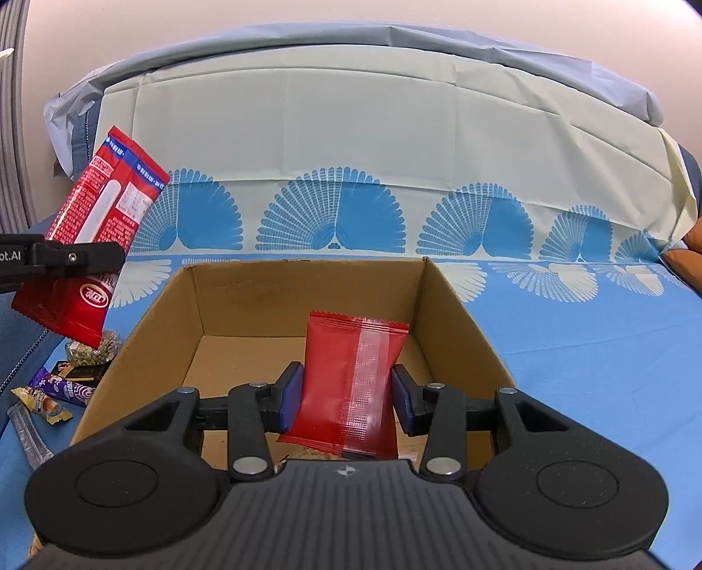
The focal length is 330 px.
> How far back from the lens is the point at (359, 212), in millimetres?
Roughly 584 millimetres.
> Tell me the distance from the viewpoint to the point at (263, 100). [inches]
Roughly 19.6 inches.
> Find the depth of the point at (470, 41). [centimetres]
Roughly 51.0 centimetres.
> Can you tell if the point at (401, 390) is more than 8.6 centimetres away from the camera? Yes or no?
Yes.
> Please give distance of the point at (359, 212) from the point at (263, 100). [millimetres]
Roughly 277 millimetres.
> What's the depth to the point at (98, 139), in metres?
Roughly 0.459 metres.
